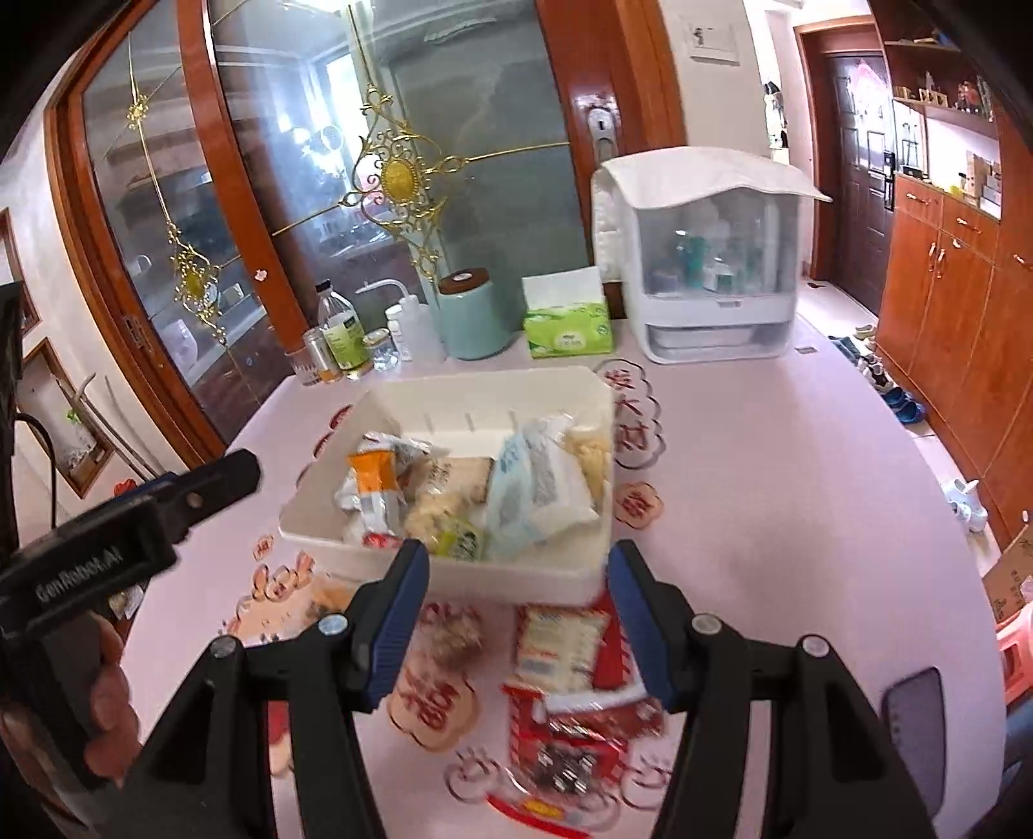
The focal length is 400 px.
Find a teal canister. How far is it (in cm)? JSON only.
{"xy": [471, 313], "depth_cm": 59.8}
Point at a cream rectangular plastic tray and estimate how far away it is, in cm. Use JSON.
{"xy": [468, 415], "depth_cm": 49.5}
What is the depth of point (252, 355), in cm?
88.2
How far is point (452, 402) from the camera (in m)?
0.487
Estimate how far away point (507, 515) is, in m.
0.359
